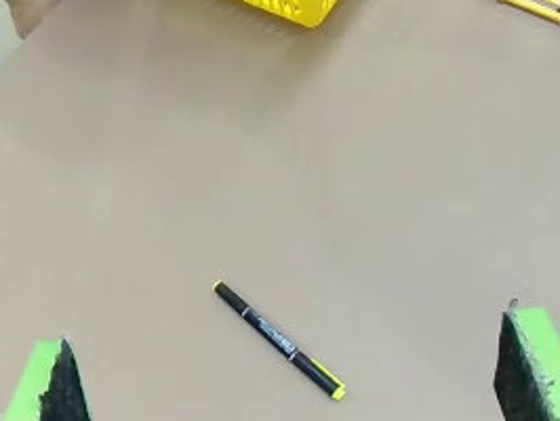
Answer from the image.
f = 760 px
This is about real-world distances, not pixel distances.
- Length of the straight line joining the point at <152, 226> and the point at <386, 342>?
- 21.7cm or so.
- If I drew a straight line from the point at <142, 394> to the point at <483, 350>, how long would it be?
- About 26.6cm.
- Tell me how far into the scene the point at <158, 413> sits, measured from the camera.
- It's about 57.3cm away.
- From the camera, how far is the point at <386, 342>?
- Its depth is about 58.4cm.
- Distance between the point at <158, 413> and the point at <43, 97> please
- Approximately 32.4cm.
